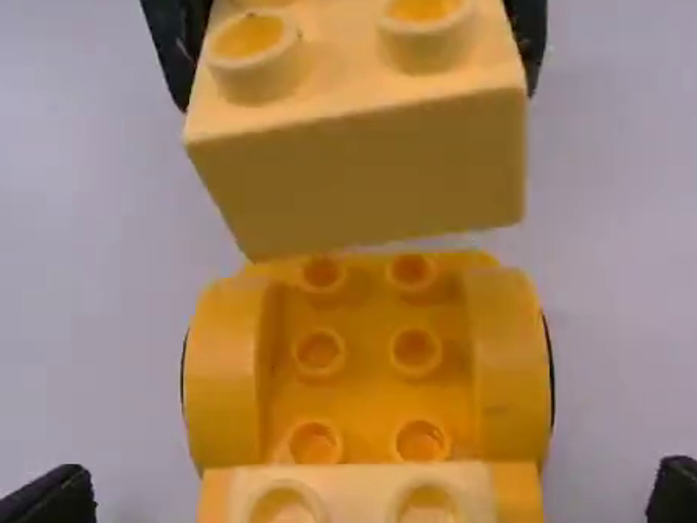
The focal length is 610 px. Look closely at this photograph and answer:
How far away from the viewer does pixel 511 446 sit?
3.45 inches

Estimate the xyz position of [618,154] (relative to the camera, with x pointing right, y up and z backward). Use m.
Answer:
(0.071, 0.028, -0.158)

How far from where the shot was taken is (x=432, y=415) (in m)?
0.09

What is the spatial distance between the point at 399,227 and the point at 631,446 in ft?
0.25

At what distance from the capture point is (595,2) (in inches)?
7.94

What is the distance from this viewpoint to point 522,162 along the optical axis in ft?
0.20

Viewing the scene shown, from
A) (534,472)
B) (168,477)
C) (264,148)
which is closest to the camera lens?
(264,148)

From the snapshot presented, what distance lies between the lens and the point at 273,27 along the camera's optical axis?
6.3 centimetres

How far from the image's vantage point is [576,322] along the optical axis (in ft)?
0.42

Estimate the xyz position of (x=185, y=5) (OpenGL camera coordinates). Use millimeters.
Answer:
(-18, 29, -70)

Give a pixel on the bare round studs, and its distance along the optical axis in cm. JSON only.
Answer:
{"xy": [415, 353], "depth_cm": 9.9}

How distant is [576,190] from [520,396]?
80mm

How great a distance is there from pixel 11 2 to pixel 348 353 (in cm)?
21.4

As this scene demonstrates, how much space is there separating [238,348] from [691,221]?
113 millimetres

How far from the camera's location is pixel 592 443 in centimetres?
11.2

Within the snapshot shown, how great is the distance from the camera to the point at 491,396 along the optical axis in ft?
0.29

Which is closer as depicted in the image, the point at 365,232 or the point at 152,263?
the point at 365,232

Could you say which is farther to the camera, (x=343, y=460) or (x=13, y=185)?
(x=13, y=185)
